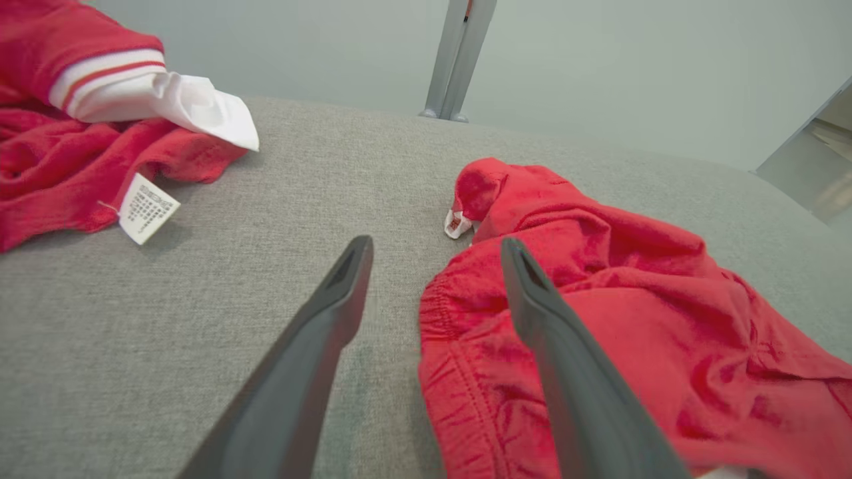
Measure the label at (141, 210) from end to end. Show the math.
True span: about 2.6 cm
Edges: (126, 232), (158, 188)
Span in the image = sqrt((158 - 126)^2 + (232 - 188)^2) = 54 px
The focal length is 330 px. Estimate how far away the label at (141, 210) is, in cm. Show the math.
Distance = focal length * true span / span in the image = 330 * 2.6 / 54 = 15.9 cm
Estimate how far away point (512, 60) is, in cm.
60.6
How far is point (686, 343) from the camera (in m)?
0.14
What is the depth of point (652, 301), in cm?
14.1
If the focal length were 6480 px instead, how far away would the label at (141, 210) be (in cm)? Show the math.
Distance = focal length * true span / span in the image = 6480 * 2.6 / 54 = 312.0 cm
